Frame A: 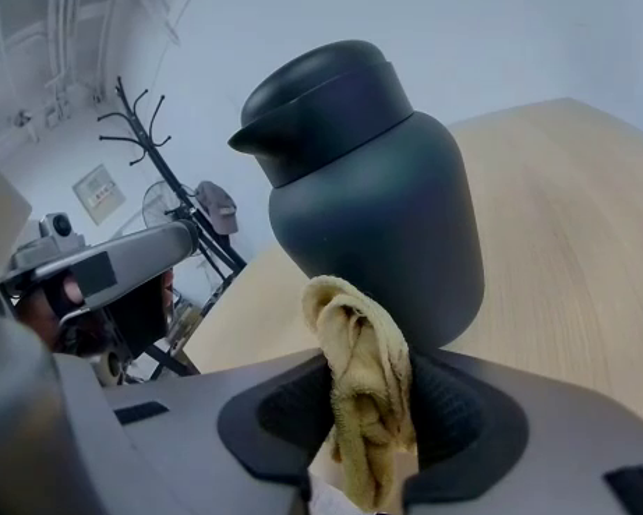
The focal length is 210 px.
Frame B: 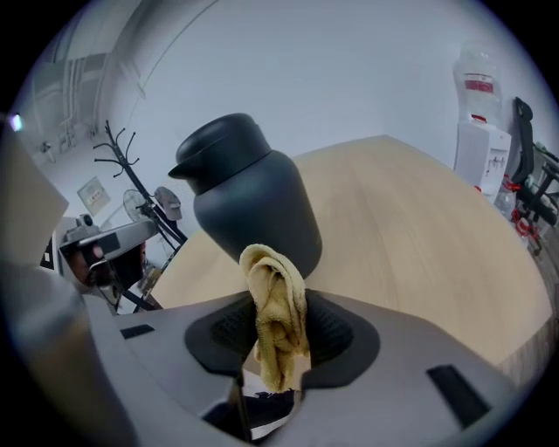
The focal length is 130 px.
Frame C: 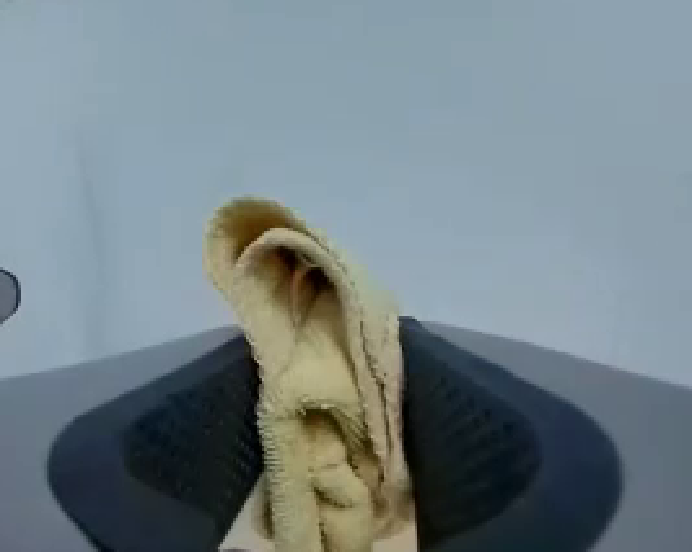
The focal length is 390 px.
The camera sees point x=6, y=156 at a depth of 130.0 cm.
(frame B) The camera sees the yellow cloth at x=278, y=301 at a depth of 9.1 cm.
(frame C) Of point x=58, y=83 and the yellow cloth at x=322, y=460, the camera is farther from point x=58, y=83.
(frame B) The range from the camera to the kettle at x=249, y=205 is 10.0 cm.
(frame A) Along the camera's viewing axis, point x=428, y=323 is 11.7 cm out.
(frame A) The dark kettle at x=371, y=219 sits 8.5 cm from the camera.
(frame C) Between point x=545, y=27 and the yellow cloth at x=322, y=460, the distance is 106.5 cm.
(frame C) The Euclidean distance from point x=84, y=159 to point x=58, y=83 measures 37.6 cm.
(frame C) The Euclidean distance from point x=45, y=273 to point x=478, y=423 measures 163.7 cm.
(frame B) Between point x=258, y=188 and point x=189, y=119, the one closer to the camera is point x=258, y=188.
